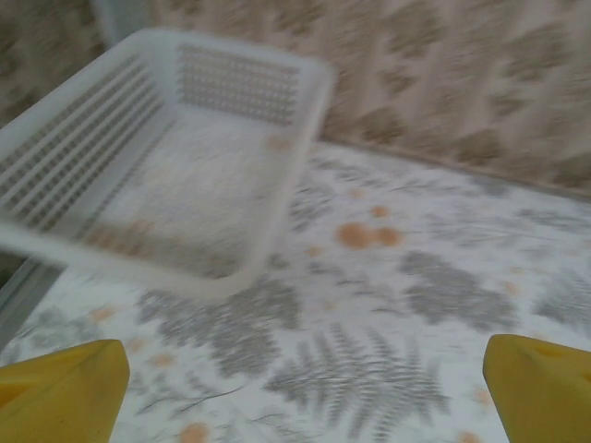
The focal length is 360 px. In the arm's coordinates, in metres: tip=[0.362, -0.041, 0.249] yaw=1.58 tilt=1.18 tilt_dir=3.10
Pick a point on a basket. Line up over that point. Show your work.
Basket: at (150, 174)
Going straight down, the gripper lands: below the image
Error right in the image ≈ -0.161 m
Error up in the image ≈ 0.302 m
Image right, in the arm's axes = (cos(yaw), sin(yaw)) = (cos(1.58), sin(1.58)) = (-0.009, 1.000)
Image up, in the arm's axes = (-sin(yaw), cos(yaw)) = (-1.000, -0.009)
Move = error right × image right + error up × image up = -0.161 × (-0.009, 1.000) + 0.302 × (-1.000, -0.009) = (-0.301, -0.164) m
New position = tip + move = (0.362, -0.041) + (-0.301, -0.164) = (0.061, -0.205) m
Distance to move = √((-0.301)² + (-0.164)²) = 0.343 m
Lined up already (within 0.02 m)? 0.343 ≥ 0.02, so no
